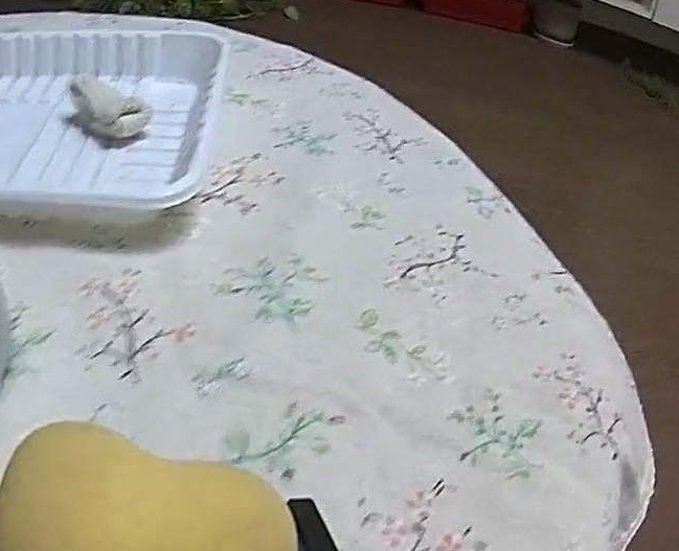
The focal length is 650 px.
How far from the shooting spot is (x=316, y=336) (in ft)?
0.87

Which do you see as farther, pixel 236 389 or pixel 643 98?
pixel 643 98

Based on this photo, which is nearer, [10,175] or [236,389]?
[236,389]

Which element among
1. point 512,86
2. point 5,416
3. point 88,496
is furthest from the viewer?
point 512,86

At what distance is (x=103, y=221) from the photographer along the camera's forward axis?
280mm

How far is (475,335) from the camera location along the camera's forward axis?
28.1 centimetres

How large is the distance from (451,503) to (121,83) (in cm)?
33.8

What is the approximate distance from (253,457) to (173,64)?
29.6 cm

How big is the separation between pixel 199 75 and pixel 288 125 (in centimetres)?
7.8

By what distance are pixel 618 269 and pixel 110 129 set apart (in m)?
1.04

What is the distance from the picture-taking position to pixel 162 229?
0.30m

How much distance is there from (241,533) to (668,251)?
1.33m

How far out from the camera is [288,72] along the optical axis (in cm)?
44.1

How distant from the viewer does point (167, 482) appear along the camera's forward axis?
0.10 metres

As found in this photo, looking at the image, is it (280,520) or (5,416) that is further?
(5,416)

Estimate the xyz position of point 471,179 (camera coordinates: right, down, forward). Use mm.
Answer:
(80, -57, 373)

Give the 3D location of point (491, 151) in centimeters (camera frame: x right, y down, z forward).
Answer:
(33.5, -26.6, 134.5)

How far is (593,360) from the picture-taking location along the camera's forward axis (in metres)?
0.28

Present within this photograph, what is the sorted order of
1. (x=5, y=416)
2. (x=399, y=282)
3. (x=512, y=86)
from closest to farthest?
(x=5, y=416) → (x=399, y=282) → (x=512, y=86)

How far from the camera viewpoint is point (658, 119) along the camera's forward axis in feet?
5.57

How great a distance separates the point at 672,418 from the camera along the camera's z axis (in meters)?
0.91

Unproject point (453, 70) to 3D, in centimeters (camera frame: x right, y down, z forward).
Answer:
(32.1, -53.1, 161.5)

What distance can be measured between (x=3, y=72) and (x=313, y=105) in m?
0.22
